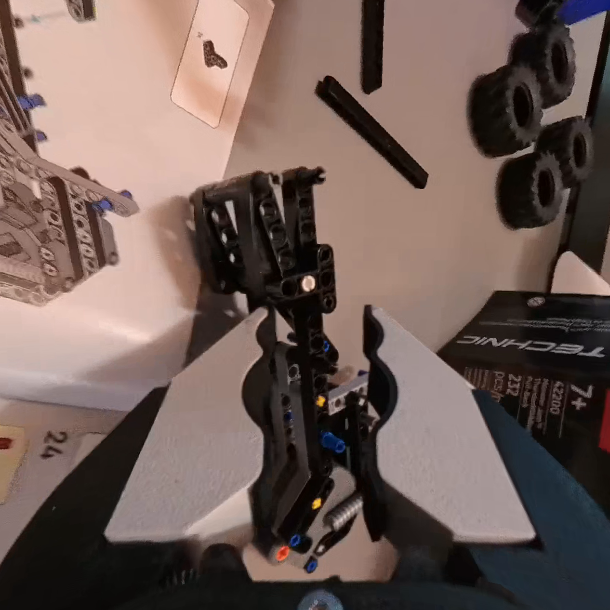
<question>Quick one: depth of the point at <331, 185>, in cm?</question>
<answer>I'd say 21.2 cm.</answer>
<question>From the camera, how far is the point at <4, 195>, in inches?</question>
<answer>Somewhere near 5.3 in.</answer>
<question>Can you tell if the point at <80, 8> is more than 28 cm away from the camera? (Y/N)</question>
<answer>N</answer>
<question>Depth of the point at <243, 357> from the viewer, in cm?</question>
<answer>That's 10.3 cm.</answer>
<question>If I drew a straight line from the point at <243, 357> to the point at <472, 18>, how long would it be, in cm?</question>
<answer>Approximately 30.2 cm.</answer>
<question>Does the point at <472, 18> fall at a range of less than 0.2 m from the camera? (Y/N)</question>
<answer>N</answer>
